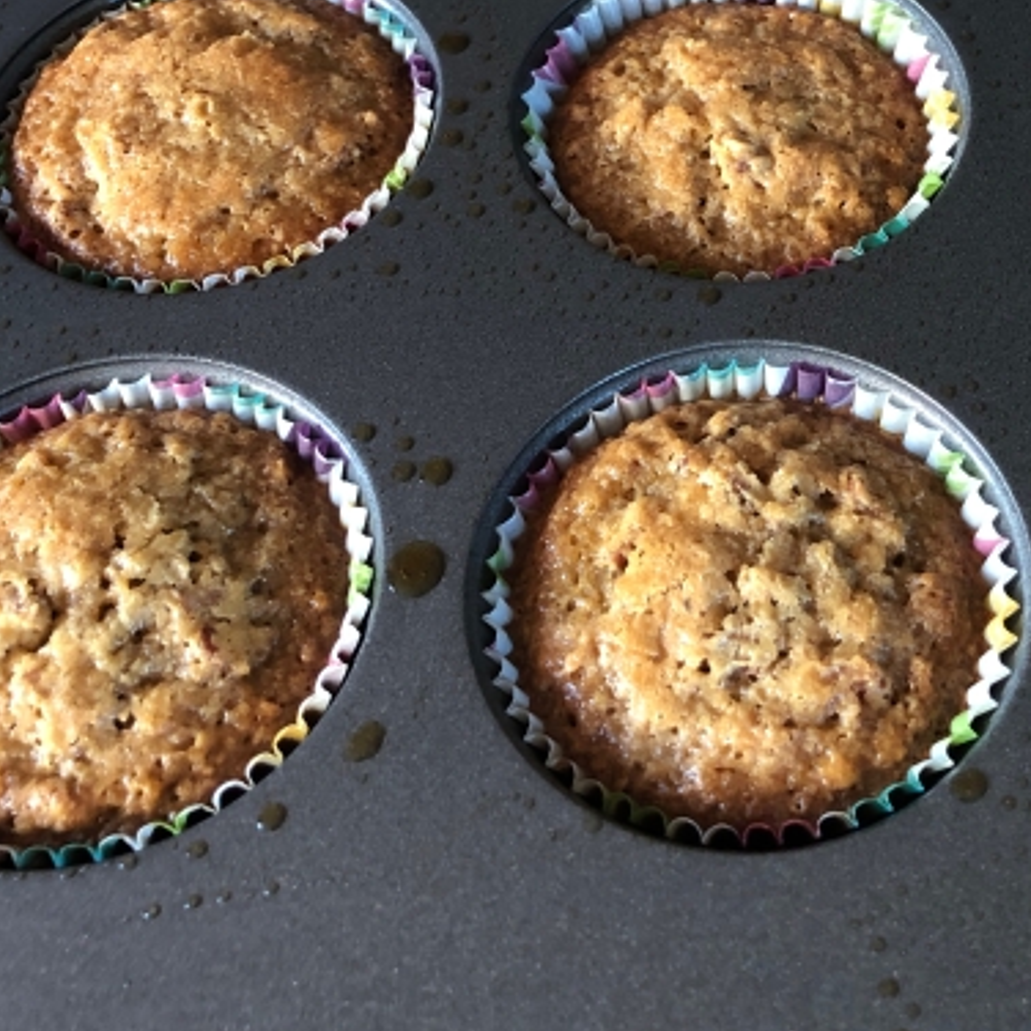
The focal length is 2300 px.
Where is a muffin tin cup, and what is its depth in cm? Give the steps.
Pixel: (807, 390)
Endpoints: (489, 626), (1010, 522)
Span in pixels = sqrt((1010 - 489)**2 + (626 - 522)**2) = 531 px
Real span ~ 7.0 cm
Depth = focal length * real span / span in pixels = 2300 * 7.0 / 531 = 30.3 cm
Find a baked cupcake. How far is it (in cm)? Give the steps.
Pixel: (747, 610)
Endpoints: (511, 626), (988, 604)
Span in pixels = sqrt((988 - 511)**2 + (626 - 604)**2) = 478 px
Real span ~ 6.0 cm
Depth = focal length * real span / span in pixels = 2300 * 6.0 / 478 = 28.9 cm
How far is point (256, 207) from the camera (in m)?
0.328
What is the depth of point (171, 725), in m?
0.280
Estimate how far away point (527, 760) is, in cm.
27.4
